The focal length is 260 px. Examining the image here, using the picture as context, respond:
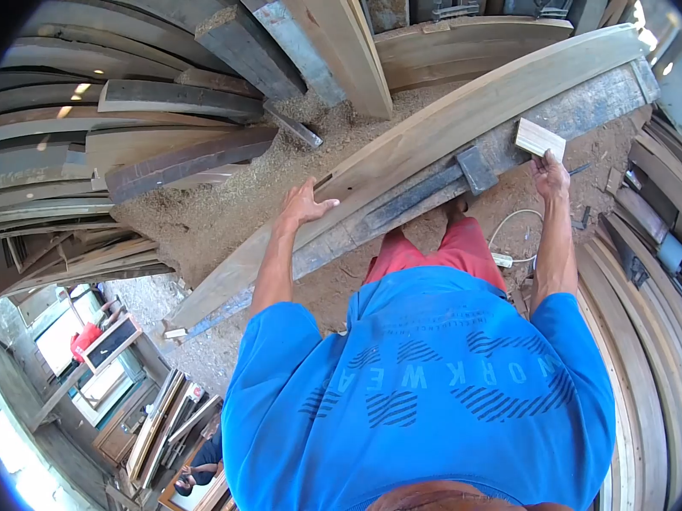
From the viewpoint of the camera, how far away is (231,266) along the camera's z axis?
75.7cm

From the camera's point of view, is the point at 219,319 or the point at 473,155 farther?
the point at 219,319

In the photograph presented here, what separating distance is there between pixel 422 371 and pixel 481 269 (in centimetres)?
41.2

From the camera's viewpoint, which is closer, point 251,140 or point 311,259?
point 311,259

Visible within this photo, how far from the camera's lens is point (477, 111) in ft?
1.405

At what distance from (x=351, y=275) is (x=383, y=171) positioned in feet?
3.284

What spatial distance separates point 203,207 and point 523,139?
131.1 centimetres

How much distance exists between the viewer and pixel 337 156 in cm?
102.9

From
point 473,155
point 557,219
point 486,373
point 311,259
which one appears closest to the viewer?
point 486,373

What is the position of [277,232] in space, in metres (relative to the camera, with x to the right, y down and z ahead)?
(-0.128, -0.046, 0.514)

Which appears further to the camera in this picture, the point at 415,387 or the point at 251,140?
the point at 251,140

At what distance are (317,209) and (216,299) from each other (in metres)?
0.595

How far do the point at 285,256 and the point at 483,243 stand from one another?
1.712ft

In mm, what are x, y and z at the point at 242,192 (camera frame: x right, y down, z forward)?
(-458, -293, 1135)

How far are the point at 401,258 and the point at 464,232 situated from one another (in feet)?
0.727

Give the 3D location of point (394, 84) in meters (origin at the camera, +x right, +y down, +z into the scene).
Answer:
(0.192, -0.638, 0.816)

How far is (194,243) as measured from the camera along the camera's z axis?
129.9 cm

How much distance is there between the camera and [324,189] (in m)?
0.567

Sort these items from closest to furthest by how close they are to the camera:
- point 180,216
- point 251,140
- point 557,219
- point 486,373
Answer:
point 486,373 → point 557,219 → point 251,140 → point 180,216

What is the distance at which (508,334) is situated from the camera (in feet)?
0.904

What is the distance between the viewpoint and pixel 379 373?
10.11 inches

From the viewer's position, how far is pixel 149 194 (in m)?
0.963

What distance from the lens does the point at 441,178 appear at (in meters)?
0.550
